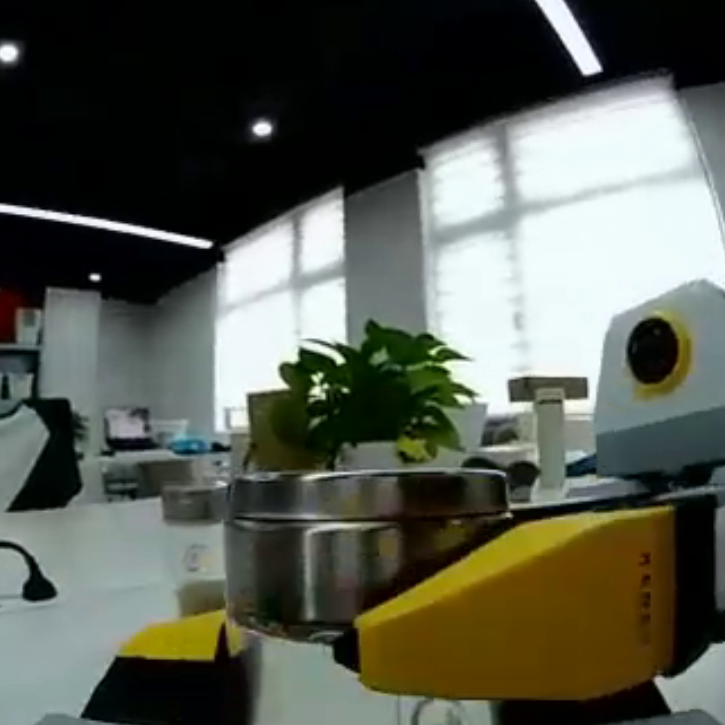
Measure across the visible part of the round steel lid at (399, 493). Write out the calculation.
Real size: about 4.8 cm
Edges: (231, 497), (506, 491)
Apparent size = sqrt((506 - 231)^2 + (497 - 491)^2) = 275 px
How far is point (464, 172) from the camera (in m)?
2.615
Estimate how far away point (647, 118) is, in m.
1.884
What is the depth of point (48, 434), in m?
0.911
